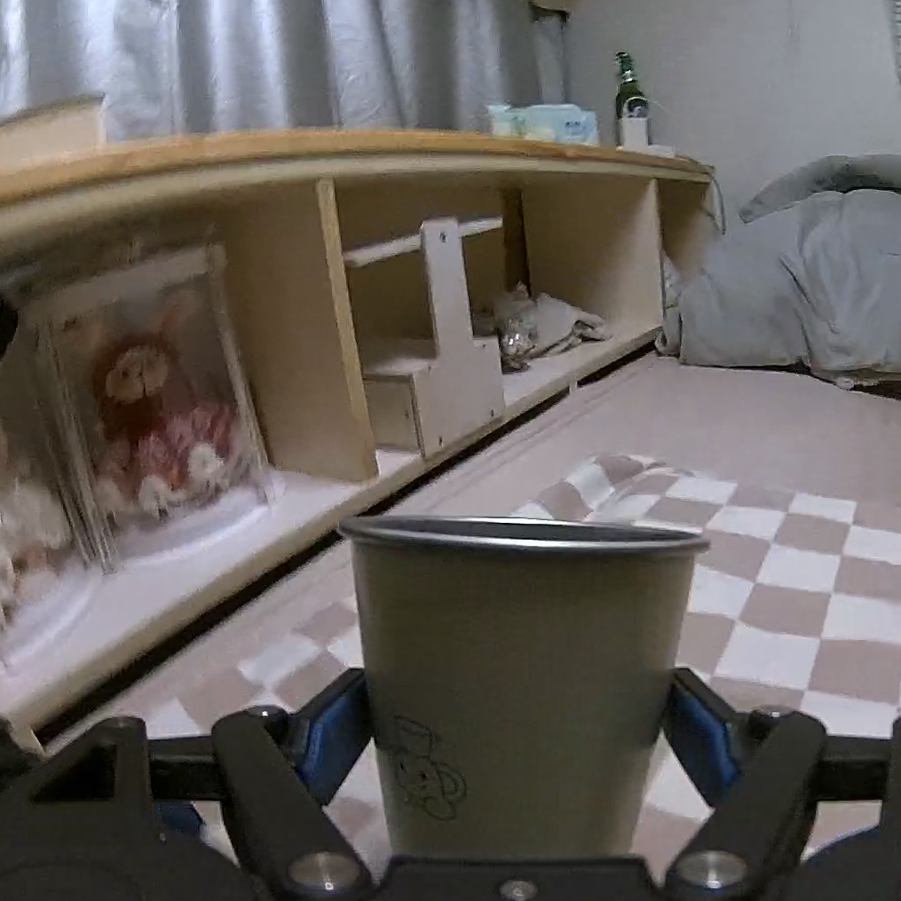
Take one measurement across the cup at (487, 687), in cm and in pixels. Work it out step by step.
Real size ≈ 5.3 cm
Edges: (368, 685), (666, 692)
Size in pixels = √((666 − 368)² + (692 − 685)²) = 298 px
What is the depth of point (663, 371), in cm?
90.6
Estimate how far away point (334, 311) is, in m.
0.472
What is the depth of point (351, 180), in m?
0.478
